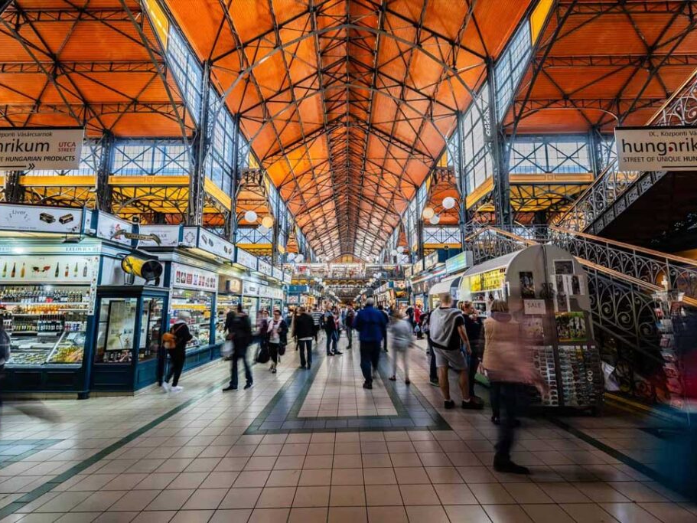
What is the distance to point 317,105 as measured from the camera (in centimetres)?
2061

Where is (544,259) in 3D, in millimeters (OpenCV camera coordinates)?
(3130, -35, 5507)

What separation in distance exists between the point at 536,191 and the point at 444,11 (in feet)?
31.5

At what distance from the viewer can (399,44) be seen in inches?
627

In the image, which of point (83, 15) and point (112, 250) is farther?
point (83, 15)

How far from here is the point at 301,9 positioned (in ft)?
46.2

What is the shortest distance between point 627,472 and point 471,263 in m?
8.76

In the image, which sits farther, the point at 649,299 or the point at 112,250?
the point at 112,250

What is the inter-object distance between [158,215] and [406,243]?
64.8 feet

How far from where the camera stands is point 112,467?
136 inches

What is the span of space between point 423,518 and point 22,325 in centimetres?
821

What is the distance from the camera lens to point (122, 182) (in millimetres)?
14340

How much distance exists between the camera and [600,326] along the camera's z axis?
5.74m

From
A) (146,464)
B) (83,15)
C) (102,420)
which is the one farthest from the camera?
(83,15)

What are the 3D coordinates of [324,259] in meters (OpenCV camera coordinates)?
(-4.32, -0.38, 59.40)

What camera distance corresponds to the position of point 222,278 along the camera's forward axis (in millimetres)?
11566

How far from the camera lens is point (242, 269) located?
13047mm

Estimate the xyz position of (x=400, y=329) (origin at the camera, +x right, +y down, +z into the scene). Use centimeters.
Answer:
(106, 141, 698)

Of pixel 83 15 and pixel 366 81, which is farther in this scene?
pixel 366 81

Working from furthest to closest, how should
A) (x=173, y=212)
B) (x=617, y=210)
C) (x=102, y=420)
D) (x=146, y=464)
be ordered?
(x=173, y=212), (x=617, y=210), (x=102, y=420), (x=146, y=464)

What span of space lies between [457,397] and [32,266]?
8713mm

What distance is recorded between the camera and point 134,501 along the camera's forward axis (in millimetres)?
2820

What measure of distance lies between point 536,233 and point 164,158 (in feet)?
53.7
